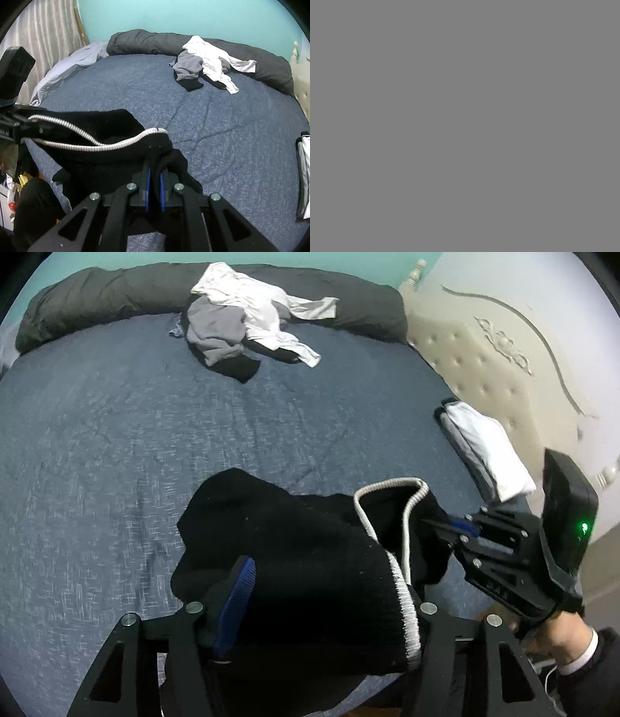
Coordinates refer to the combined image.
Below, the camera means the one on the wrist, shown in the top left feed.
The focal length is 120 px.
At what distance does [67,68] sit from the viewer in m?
0.745

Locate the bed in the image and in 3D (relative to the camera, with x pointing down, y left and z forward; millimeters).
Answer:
(213, 126), at (-24, -205, 378)

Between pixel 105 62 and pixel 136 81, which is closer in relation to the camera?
pixel 136 81

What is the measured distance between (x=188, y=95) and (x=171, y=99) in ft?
0.284

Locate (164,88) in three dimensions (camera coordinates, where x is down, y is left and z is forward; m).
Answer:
(-0.208, -0.046, 0.532)

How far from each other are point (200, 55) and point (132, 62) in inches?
20.07

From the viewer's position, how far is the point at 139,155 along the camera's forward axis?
0.118 m

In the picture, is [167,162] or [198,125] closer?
[167,162]

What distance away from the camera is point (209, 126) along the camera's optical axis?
38.0 cm

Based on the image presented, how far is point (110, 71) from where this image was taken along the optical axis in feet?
2.434

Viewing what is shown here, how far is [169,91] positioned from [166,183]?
49.2cm

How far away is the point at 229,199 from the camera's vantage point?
0.226 m

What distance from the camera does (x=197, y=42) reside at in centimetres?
66.5

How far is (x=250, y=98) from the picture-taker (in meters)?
0.465

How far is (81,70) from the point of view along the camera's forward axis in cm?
86.4

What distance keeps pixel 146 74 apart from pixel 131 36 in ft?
2.120

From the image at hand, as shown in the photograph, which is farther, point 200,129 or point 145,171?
point 200,129

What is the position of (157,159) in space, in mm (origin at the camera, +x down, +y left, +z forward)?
(23, -3, 106)
